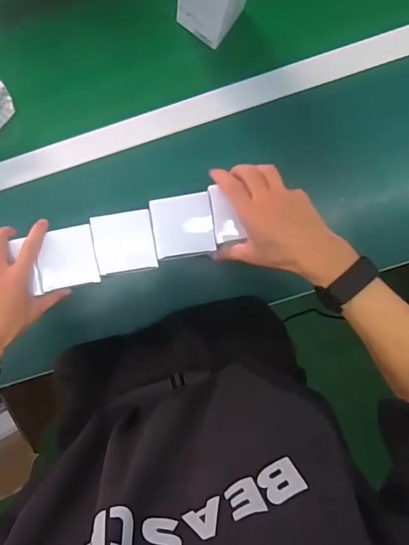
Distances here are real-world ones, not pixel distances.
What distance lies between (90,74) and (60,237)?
39.4 centimetres

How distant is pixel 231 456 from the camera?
318mm

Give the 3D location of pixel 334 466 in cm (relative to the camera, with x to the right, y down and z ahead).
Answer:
(7.9, 12.0, 27.6)

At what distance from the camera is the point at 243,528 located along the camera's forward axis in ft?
0.846

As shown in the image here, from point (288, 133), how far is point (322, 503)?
618mm

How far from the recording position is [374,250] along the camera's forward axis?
723mm

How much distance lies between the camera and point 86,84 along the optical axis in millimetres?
768

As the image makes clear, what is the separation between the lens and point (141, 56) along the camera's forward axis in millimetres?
753

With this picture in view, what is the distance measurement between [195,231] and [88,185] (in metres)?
0.328

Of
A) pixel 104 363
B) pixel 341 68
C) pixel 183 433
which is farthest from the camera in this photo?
pixel 341 68

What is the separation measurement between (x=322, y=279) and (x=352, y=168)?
0.353m

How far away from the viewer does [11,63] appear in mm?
722

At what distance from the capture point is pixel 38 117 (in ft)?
2.540

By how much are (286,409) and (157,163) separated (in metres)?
0.566

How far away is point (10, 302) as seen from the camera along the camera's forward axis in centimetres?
46.1

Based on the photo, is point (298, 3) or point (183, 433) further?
point (298, 3)

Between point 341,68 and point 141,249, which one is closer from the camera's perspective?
point 141,249

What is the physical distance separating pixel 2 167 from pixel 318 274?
503 mm

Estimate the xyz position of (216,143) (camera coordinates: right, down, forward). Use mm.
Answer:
(17, -227, 788)

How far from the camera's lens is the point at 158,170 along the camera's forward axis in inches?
31.41

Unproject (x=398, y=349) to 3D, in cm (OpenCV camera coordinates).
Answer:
(17.4, 7.1, 41.8)

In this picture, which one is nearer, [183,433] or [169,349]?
[183,433]

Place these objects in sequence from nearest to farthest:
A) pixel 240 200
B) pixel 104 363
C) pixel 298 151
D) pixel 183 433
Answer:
pixel 183 433
pixel 240 200
pixel 104 363
pixel 298 151
